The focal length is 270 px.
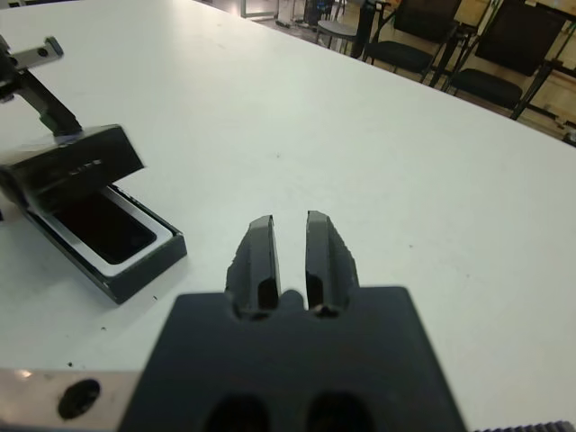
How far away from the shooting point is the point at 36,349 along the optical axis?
13.3cm

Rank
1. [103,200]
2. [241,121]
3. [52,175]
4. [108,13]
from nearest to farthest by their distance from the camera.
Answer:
[52,175] < [103,200] < [241,121] < [108,13]

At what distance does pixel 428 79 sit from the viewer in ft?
5.797

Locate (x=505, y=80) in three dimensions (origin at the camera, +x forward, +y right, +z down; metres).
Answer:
(1.587, 1.258, -0.910)

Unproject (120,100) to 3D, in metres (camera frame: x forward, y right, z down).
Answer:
(0.306, -0.205, -0.151)

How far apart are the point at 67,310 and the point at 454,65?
7.231ft

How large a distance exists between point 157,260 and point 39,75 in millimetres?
358

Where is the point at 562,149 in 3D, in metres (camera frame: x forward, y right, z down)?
(0.410, 0.419, -0.128)

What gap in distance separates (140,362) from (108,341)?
0.022 metres

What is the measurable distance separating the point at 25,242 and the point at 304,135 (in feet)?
0.869

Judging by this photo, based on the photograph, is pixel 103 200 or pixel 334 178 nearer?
pixel 103 200

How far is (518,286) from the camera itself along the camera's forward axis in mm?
210

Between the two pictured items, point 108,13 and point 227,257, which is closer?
point 227,257

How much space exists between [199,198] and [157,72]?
268 mm

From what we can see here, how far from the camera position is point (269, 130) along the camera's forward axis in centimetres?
31.1

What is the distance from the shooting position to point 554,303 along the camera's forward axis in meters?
0.204

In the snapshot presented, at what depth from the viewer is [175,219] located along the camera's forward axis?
20.4 cm

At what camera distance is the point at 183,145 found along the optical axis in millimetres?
267

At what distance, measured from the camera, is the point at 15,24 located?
438 millimetres

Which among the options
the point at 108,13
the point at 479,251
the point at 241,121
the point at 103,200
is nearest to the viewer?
the point at 103,200

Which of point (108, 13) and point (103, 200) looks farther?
point (108, 13)

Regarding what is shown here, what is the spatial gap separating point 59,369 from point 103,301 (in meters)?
0.038

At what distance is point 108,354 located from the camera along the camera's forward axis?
0.138 m
